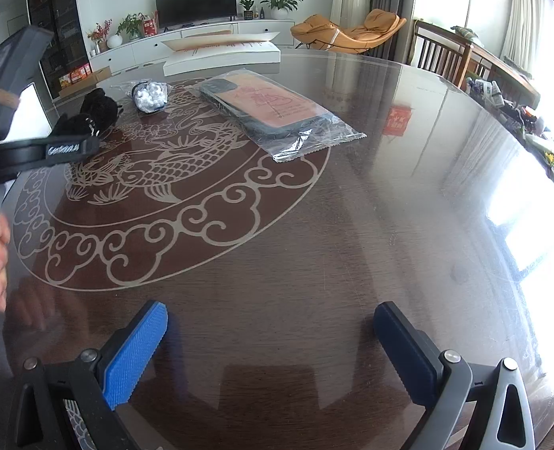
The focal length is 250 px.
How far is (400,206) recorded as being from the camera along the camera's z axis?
161 mm

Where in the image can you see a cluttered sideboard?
(523, 114)

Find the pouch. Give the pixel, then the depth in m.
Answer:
(95, 113), 0.191 m

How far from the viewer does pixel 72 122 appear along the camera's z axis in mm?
171

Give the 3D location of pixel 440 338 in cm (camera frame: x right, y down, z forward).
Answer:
(9.2, 6.2, 10.4)

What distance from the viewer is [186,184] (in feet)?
0.550

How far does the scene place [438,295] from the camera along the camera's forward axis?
4.70 inches

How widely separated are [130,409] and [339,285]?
5.04 inches

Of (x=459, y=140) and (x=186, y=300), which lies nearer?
(x=186, y=300)

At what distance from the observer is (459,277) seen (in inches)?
4.97

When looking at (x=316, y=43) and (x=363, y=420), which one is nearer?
(x=363, y=420)

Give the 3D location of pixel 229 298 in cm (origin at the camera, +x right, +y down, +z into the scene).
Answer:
(-2.4, 3.7, 11.8)

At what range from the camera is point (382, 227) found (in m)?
0.149

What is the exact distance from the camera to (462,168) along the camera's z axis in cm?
20.1

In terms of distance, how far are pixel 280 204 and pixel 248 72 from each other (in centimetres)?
23.8

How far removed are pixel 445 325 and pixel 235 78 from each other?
33.3 centimetres

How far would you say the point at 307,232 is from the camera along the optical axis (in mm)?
145

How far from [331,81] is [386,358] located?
13.91 inches

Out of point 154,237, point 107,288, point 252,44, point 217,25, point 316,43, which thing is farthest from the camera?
point 217,25
